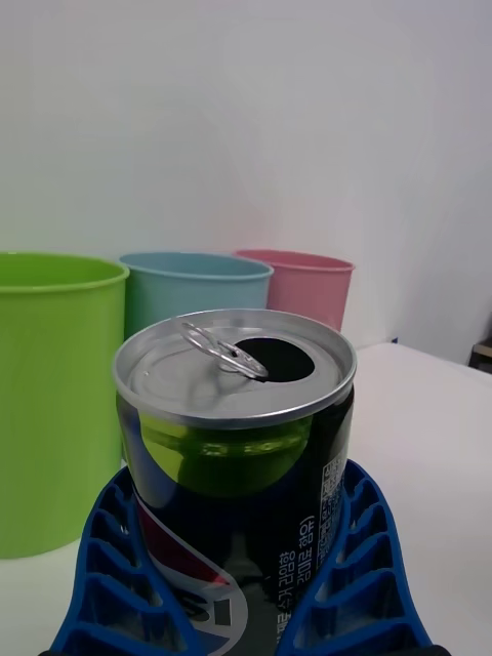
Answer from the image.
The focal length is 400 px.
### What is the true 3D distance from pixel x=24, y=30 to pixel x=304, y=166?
Going straight from pixel x=24, y=30 to pixel x=304, y=166 covers 39.2 cm.

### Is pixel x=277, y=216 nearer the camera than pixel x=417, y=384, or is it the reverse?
Of pixel x=277, y=216 and pixel x=417, y=384, the lower depth value goes to pixel x=277, y=216.

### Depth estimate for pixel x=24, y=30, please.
Pixel x=24, y=30 lies at roughly 35.2 cm from the camera.

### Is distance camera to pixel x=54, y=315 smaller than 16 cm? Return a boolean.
false

